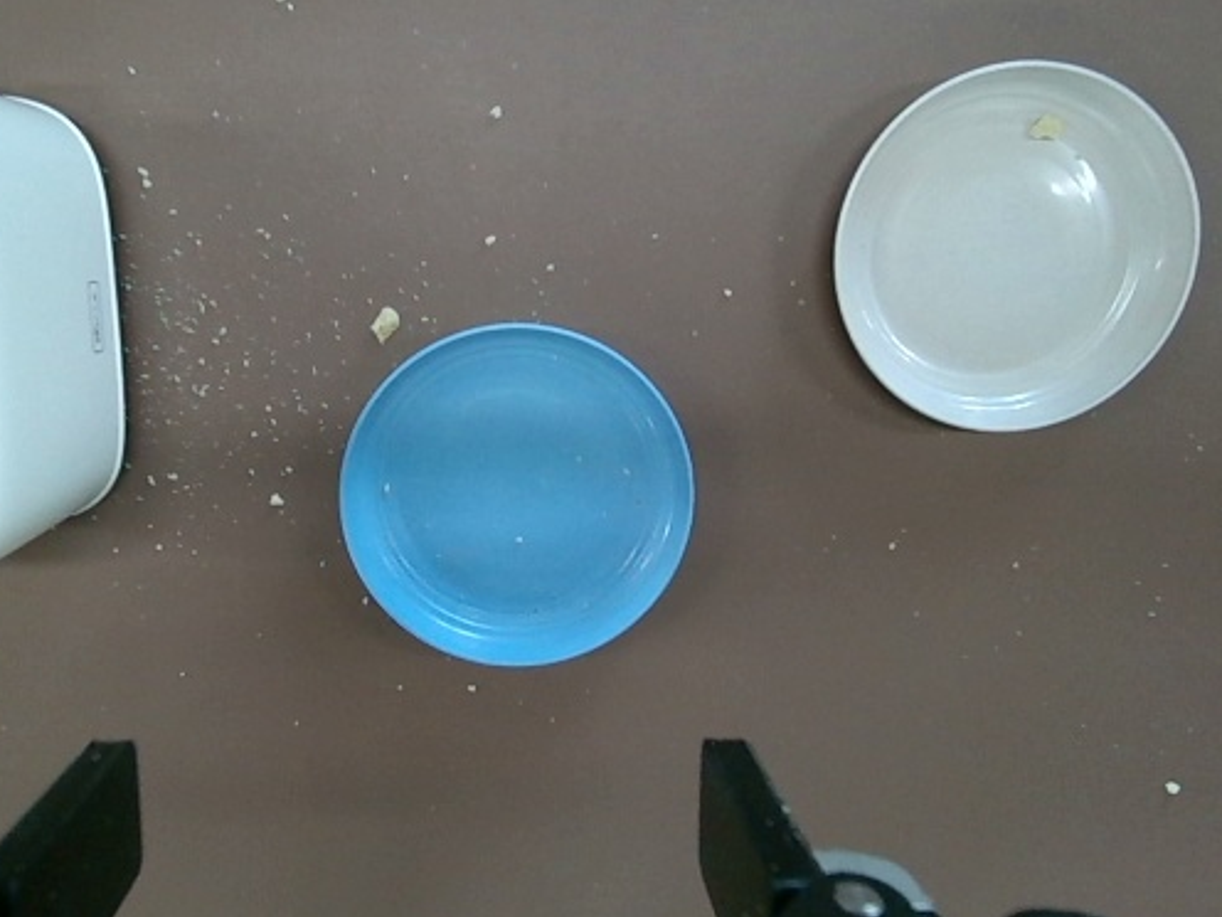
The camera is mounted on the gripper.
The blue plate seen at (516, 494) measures 0.199 m across.
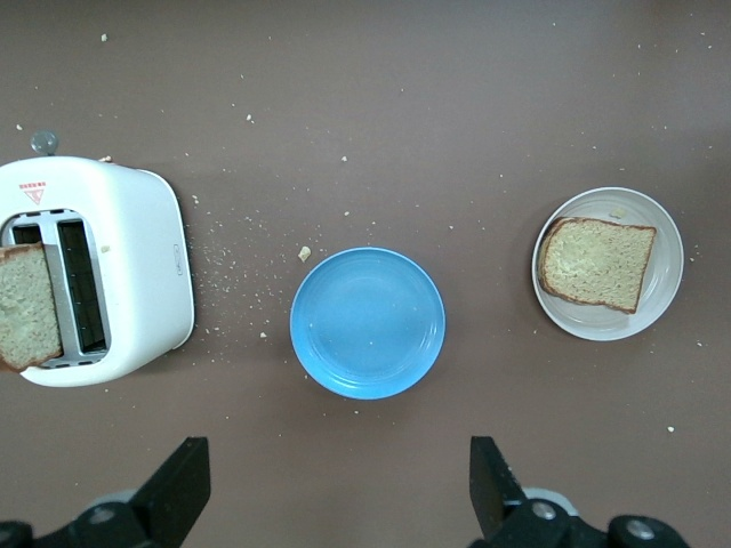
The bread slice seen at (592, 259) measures 0.138 m across.
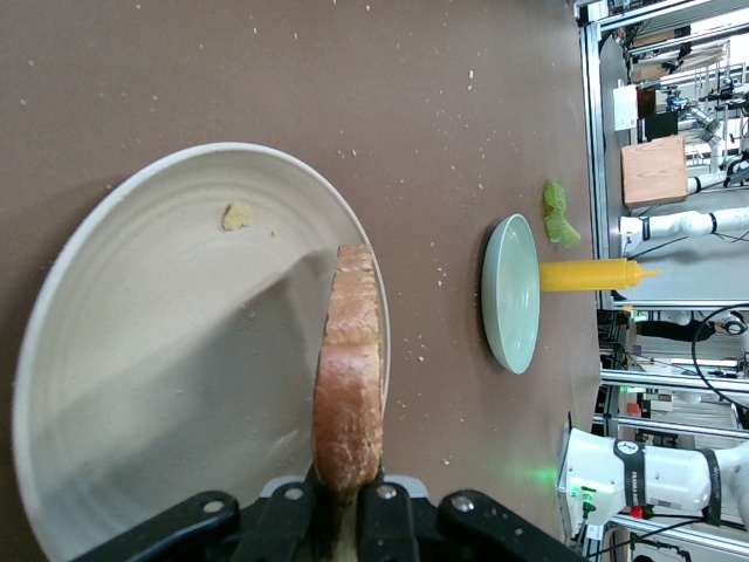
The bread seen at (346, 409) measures 0.018 m across.
